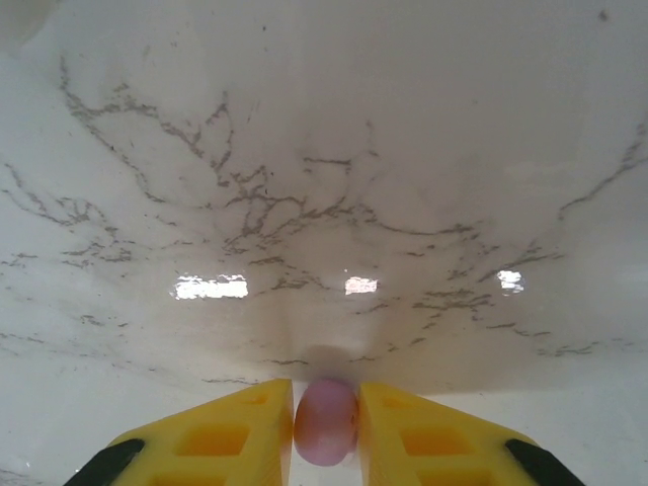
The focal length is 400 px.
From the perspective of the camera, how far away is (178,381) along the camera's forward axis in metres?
0.104

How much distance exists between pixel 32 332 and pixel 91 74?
0.072 m

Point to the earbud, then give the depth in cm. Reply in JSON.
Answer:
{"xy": [324, 426], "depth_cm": 8.7}

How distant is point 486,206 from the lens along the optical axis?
68 mm

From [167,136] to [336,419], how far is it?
6.7cm

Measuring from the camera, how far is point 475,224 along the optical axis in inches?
2.76

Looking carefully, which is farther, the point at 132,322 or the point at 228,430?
the point at 132,322

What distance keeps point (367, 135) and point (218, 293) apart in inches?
1.83

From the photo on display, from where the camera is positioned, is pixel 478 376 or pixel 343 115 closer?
pixel 343 115

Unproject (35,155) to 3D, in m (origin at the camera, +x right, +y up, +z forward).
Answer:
(-0.055, 0.017, 0.075)

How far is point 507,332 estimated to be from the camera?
0.266 feet

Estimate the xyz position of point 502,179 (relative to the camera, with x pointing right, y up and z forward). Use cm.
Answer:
(2.9, 1.1, 6.5)

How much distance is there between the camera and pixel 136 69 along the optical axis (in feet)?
0.211

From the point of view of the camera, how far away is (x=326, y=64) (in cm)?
6.0

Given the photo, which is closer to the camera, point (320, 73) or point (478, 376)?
point (320, 73)

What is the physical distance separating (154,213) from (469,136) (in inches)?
2.33

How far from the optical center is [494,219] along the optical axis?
6.9cm

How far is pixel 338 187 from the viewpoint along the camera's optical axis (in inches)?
2.76
